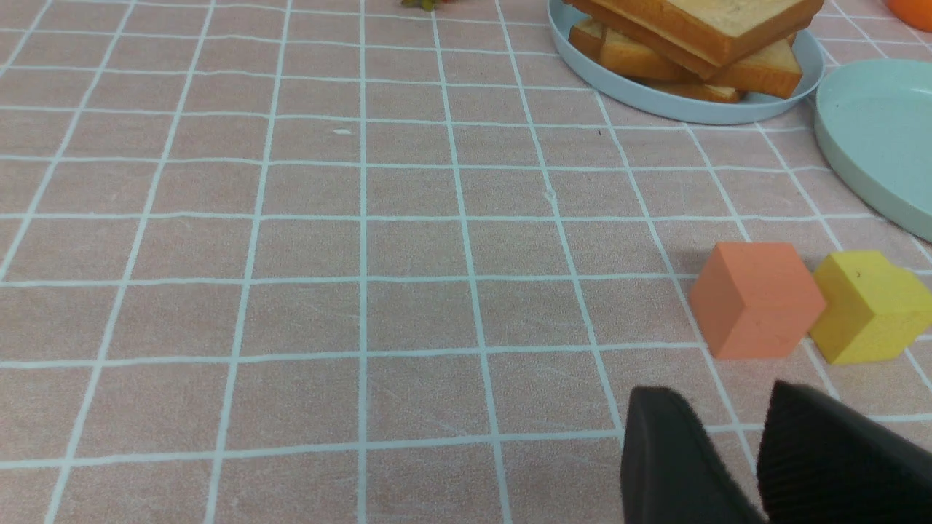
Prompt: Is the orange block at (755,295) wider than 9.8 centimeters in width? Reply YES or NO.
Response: NO

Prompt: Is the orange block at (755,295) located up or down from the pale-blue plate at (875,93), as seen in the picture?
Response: down

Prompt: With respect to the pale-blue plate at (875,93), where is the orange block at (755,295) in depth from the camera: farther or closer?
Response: closer

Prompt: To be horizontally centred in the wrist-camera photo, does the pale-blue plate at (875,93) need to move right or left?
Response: left

